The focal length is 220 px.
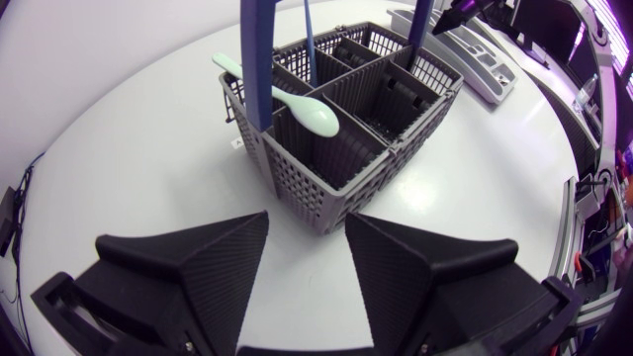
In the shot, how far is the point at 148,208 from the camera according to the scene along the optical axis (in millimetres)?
232

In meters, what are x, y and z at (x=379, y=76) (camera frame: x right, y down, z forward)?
(0.078, -0.091, 0.221)

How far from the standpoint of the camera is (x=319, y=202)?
0.482 feet

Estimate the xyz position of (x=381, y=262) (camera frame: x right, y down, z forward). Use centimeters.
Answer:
(2.5, 3.4, 6.7)

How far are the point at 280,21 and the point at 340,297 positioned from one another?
595mm

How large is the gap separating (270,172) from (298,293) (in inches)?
4.79

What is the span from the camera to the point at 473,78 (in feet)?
1.182

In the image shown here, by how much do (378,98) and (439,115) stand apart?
7.8 cm

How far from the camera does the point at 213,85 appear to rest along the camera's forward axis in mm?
352

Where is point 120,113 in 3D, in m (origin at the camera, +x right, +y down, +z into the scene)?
(-0.373, -0.096, 0.324)

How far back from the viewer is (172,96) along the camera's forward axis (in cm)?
34.1

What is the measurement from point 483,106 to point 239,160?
0.475m

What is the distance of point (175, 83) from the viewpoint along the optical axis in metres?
0.361

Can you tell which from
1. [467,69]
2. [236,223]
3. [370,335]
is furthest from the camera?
[467,69]

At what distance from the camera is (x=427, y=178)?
26.3cm

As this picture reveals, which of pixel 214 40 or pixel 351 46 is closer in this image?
pixel 351 46

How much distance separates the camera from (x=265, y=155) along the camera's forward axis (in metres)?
0.169

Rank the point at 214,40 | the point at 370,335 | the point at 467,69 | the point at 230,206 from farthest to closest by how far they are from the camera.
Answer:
the point at 214,40, the point at 467,69, the point at 230,206, the point at 370,335

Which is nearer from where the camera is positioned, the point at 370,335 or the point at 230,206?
the point at 370,335

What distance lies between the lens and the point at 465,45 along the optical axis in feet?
1.561

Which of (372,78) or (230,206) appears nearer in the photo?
(372,78)

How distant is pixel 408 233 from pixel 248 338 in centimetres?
20.1

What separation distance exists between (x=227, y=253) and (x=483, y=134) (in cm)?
42.7
